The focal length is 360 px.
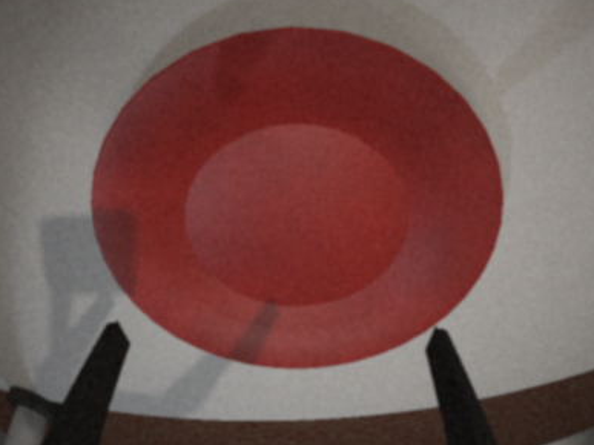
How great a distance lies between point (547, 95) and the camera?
0.147 meters

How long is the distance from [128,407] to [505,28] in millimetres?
475

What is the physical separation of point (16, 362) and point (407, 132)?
1.500 ft

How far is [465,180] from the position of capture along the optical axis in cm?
15.9

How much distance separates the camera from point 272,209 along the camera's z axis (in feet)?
0.609

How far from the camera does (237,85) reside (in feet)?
0.448

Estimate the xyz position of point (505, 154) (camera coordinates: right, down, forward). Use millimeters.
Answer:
(111, -38, 168)

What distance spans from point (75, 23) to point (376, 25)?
0.135 meters

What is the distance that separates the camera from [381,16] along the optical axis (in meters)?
0.132

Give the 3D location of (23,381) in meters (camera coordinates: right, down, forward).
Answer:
(-0.355, 0.197, 0.339)

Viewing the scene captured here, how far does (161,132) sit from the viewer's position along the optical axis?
0.484 ft

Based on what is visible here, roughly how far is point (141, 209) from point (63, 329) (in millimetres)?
182

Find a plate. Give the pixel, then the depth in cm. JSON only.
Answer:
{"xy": [297, 198], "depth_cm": 18.2}

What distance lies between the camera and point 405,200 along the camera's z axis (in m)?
0.182

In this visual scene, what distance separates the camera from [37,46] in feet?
0.431
